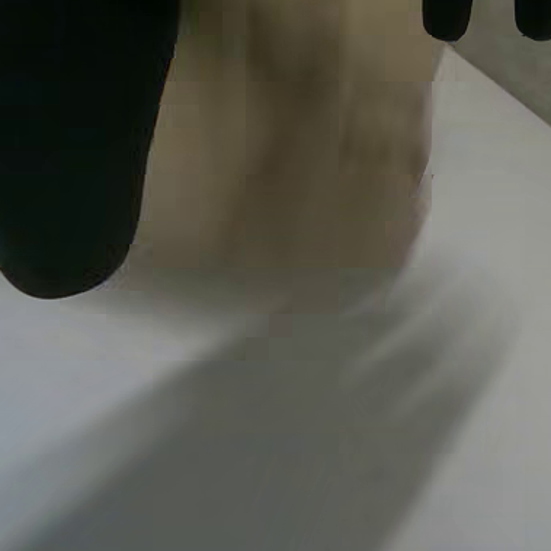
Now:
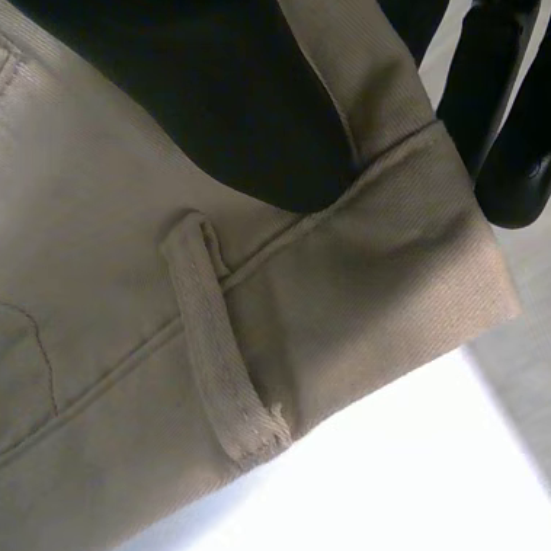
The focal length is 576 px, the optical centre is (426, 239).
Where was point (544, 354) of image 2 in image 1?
out of view
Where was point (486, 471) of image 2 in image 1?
out of view
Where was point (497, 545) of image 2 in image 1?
out of view
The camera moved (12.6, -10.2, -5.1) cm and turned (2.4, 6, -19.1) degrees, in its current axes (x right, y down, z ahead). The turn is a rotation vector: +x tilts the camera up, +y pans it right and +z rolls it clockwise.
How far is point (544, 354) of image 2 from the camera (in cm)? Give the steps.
In image 1: out of view, so can't triangulate
Estimated depth ≈ 70.6 cm
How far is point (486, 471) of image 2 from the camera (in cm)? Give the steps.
In image 1: out of view, so can't triangulate
Estimated depth ≈ 64.9 cm
